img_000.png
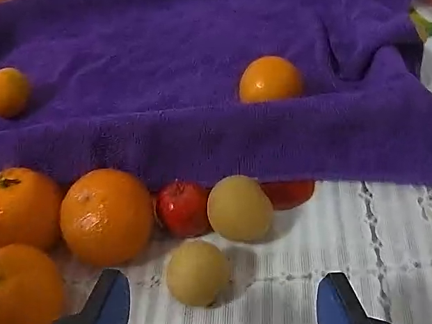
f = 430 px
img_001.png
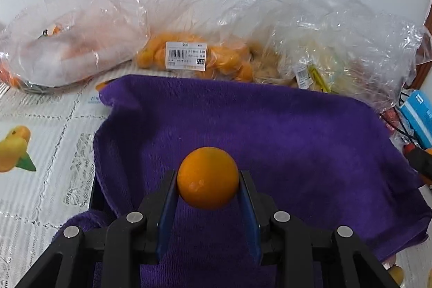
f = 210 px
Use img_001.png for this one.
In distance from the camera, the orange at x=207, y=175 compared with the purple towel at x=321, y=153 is closer.
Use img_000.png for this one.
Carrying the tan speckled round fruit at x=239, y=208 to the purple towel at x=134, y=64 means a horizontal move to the left in the frame.
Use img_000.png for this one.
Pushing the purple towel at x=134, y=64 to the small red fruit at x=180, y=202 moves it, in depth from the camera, closer
